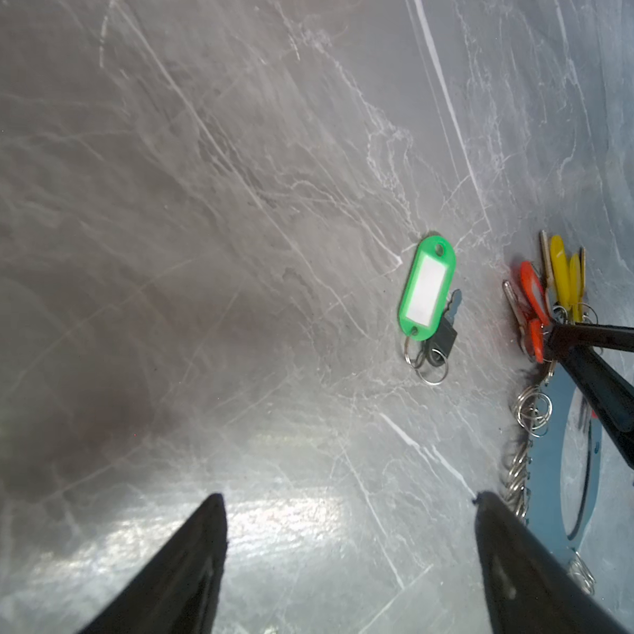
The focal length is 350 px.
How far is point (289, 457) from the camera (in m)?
0.139
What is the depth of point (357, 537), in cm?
16.0
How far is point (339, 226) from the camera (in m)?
0.146
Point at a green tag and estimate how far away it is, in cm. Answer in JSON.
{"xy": [423, 300], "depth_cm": 17.0}
